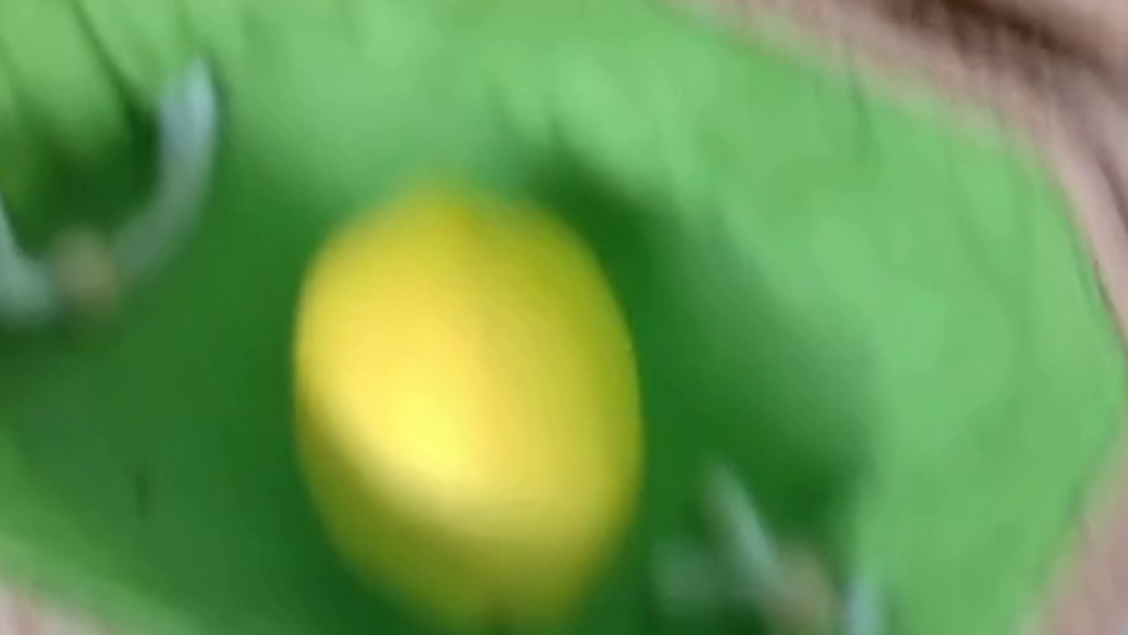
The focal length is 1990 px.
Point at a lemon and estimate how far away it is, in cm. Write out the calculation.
Location: (465, 366)
Endpoints: (468, 192), (468, 633)
Size in the image = 633 - 192 = 441 px
Actual size: about 8.3 cm
Depth = focal length * actual size / size in the image = 1990 * 8.3 / 441 = 37.5 cm
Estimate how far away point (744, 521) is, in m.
0.389
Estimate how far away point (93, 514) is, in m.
0.398
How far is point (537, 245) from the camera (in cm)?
35.8
